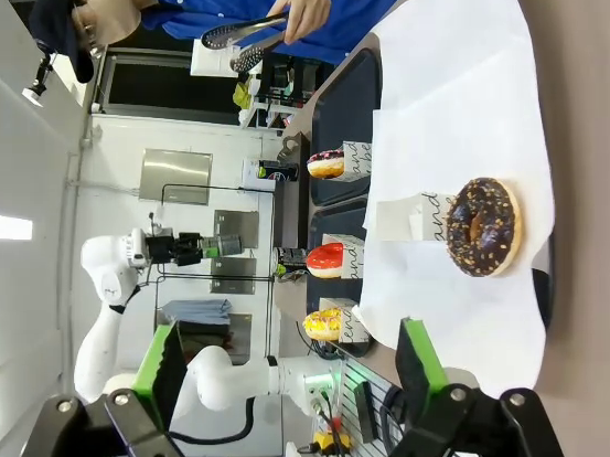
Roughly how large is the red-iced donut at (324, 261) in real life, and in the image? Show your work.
Real span: about 5.4 cm
Edges: (324, 245), (324, 277)
Span in pixels = 277 - 245 = 32 px
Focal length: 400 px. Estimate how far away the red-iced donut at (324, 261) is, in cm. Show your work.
Depth = focal length * real span / span in pixels = 400 * 5.4 / 32 = 67.5 cm
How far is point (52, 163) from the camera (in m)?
3.912
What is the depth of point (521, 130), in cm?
30.2
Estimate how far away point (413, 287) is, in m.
0.478
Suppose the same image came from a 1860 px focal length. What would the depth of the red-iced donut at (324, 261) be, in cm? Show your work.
Depth = focal length * real span / span in pixels = 1860 * 5.4 / 32 = 313.9 cm
